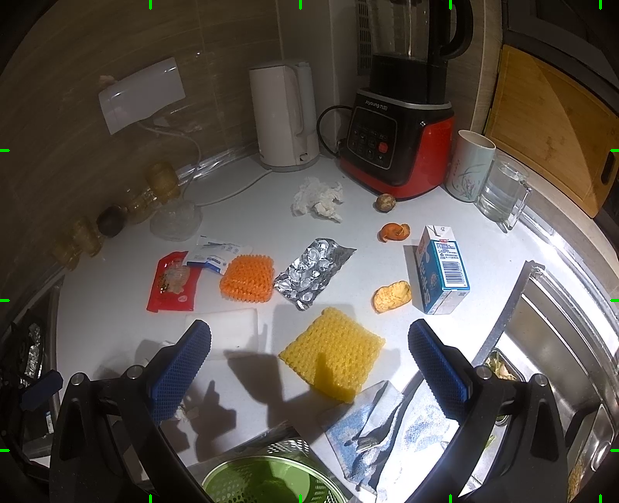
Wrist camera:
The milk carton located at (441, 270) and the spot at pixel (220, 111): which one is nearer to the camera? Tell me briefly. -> The milk carton located at (441, 270) is in front.
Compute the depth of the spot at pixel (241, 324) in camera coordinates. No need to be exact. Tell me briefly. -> Estimated at 0.28 m.
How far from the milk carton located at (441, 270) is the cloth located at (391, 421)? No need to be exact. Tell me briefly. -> 0.18 m
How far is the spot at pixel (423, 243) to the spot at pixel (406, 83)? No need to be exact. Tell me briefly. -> About 0.27 m apart.
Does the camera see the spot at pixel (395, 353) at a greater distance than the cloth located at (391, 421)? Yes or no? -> yes
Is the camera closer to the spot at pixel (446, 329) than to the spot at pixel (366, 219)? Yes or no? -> yes
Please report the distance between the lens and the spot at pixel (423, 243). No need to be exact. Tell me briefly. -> I'd say 0.31 m.
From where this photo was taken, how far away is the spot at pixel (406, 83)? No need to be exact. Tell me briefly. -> 0.30 m from the camera.
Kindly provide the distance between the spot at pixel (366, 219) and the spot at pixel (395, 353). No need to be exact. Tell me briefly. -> Approximately 0.23 m.
